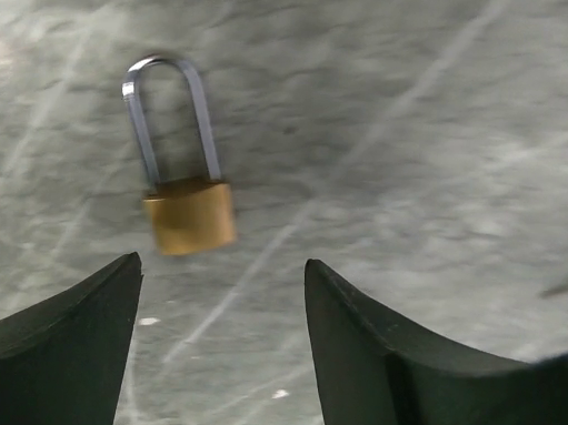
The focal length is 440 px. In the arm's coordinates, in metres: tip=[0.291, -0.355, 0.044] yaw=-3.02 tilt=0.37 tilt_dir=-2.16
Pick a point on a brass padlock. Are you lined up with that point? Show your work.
Brass padlock: pixel (190, 211)
Spot straight below the gripper: (213, 236)
Offset right in the picture: about -0.008 m
Offset up in the picture: about 0.011 m
Picture right, in the arm's axes = (cos(yaw), sin(yaw)) = (cos(-3.02), sin(-3.02)) = (-0.993, -0.121)
Picture up, in the arm's axes = (-sin(yaw), cos(yaw)) = (0.121, -0.993)
Move = offset right * picture right + offset up * picture up = -0.008 * (-0.993, -0.121) + 0.011 * (0.121, -0.993) = (0.009, -0.010) m
Target = tip + move = (0.291, -0.355) + (0.009, -0.010) = (0.300, -0.365) m
Length of the move = sqrt(0.009^2 + (-0.010)^2) = 0.013 m
Lined up (within 0.02 m)? 0.013 < 0.02, so yes
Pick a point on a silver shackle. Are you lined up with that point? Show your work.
Silver shackle: pixel (131, 85)
Spot straight below the gripper: (213, 236)
Offset right in the picture: about -0.023 m
Offset up in the picture: about 0.054 m
Picture right, in the arm's axes = (cos(yaw), sin(yaw)) = (cos(-3.02), sin(-3.02)) = (-0.993, -0.121)
Picture up, in the arm's axes = (-sin(yaw), cos(yaw)) = (0.121, -0.993)
Move = offset right * picture right + offset up * picture up = -0.023 * (-0.993, -0.121) + 0.054 * (0.121, -0.993) = (0.029, -0.051) m
Target = tip + move = (0.291, -0.355) + (0.029, -0.051) = (0.320, -0.406) m
Length of the move = sqrt(0.029^2 + (-0.051)^2) = 0.059 m
Lined up (within 0.02 m)? 0.059 >= 0.02, so no
